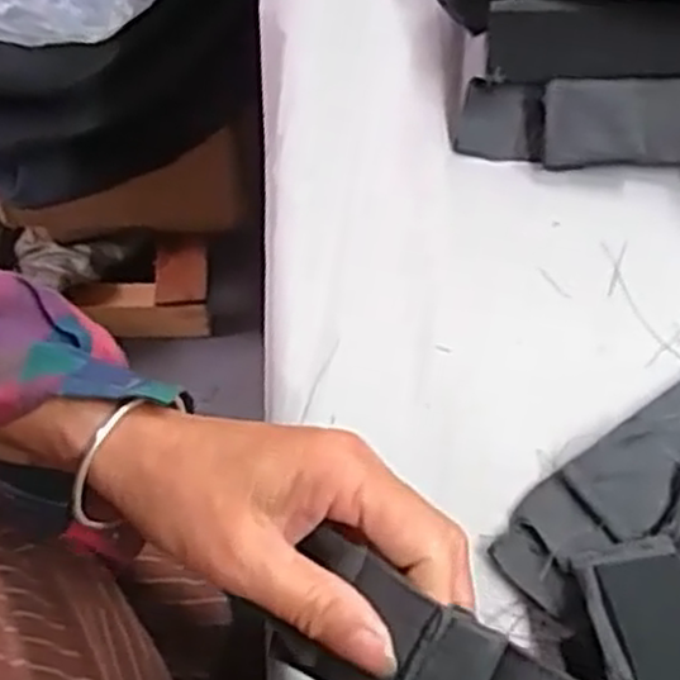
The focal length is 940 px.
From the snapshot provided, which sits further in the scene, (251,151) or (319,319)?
(251,151)

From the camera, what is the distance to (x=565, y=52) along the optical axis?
0.525 metres

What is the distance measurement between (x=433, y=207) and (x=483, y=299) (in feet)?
0.213

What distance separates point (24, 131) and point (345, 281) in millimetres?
543

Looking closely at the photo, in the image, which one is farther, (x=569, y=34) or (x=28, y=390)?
(x=569, y=34)

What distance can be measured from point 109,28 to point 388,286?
1.681ft

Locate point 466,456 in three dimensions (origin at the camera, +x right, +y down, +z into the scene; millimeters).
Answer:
(61, 57, 459)

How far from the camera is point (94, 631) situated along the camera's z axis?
0.409m

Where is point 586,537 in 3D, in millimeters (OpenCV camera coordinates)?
(113, 91, 437)

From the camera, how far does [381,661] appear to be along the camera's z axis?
0.955 ft

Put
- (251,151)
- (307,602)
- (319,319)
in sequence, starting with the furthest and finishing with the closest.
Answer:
(251,151)
(319,319)
(307,602)

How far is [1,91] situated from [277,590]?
2.465 feet

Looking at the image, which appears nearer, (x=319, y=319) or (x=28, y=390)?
(x=28, y=390)

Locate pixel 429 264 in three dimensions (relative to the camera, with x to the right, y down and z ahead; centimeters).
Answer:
(4.8, -4.1, 50.8)

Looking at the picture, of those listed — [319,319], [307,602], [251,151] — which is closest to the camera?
[307,602]

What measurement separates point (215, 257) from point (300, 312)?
0.749 meters

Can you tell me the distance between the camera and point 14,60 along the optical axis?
2.923 feet

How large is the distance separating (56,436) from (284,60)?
0.328 m

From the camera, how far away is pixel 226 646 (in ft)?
1.548

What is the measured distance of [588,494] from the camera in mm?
443

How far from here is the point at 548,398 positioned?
47.2 cm

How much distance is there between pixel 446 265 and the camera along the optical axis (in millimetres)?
507

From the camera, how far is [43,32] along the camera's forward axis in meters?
0.820
